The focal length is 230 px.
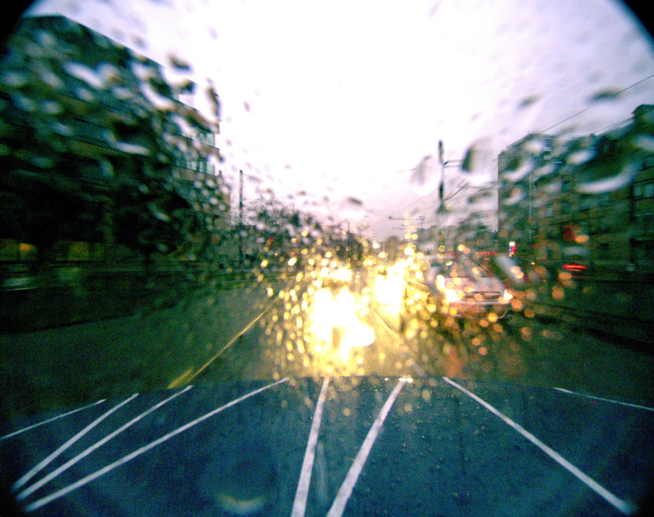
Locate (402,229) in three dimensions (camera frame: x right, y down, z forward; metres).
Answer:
(9.70, -4.15, 30.22)

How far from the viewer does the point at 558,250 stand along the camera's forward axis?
36.3 m

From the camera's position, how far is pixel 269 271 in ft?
89.4

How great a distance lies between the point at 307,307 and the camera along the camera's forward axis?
8.25 m

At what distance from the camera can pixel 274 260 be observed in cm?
5294

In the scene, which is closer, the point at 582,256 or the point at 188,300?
the point at 188,300

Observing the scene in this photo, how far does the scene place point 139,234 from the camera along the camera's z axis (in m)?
15.8

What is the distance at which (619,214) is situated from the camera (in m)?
28.7

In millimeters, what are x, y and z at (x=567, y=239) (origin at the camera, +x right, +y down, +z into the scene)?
(36481, -3243, 35066)

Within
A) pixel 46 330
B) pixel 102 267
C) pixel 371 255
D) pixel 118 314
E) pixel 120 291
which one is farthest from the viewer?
pixel 371 255

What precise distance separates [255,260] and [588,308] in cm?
5021

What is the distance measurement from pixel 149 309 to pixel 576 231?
1978 inches

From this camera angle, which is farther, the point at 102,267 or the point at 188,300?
the point at 102,267

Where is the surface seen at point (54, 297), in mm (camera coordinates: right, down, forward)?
(-11090, 1471, 9303)

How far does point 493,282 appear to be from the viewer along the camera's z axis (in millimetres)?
5204

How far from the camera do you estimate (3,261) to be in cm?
1718

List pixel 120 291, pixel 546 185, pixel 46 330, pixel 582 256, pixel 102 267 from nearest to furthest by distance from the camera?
pixel 46 330, pixel 120 291, pixel 102 267, pixel 582 256, pixel 546 185

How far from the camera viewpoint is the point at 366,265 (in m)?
60.8

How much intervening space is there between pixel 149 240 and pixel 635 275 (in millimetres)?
43984

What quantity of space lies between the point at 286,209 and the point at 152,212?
1100 cm

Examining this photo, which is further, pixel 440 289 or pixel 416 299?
pixel 416 299

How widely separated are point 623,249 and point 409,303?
40112 mm

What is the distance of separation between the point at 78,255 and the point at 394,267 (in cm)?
2928
